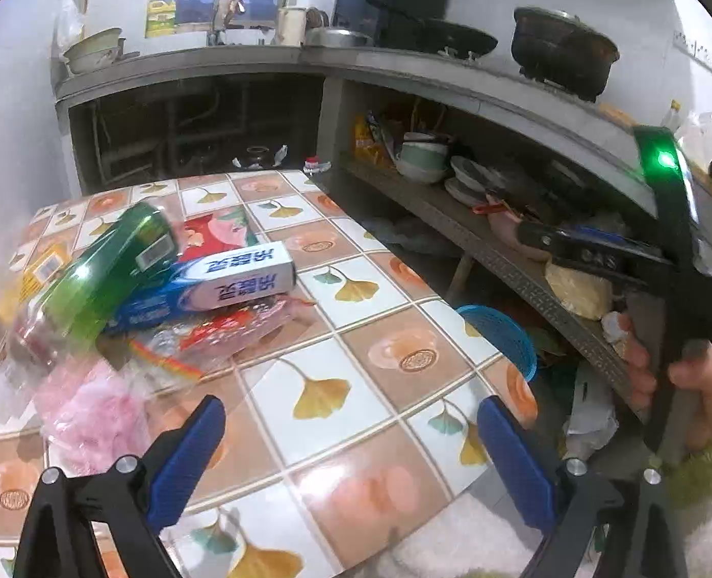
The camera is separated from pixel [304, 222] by 443 mm.
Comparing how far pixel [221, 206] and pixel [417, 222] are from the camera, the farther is pixel [417, 222].
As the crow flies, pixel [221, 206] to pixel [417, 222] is 1036 mm.
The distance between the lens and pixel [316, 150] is 1168 mm.
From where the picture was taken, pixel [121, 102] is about 927 mm away.
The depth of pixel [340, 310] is 316 mm.
